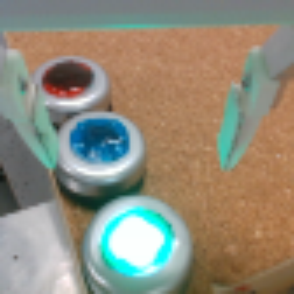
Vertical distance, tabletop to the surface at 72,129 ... 0.042 m
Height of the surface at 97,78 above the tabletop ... 0.039 m
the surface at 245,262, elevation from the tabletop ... 0.000 m
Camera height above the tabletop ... 0.244 m
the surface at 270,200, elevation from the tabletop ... 0.000 m
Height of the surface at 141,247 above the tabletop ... 0.038 m
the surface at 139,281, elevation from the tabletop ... 0.036 m
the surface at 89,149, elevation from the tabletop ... 0.040 m
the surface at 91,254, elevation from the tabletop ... 0.036 m
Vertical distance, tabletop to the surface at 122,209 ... 0.036 m
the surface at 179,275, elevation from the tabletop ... 0.032 m
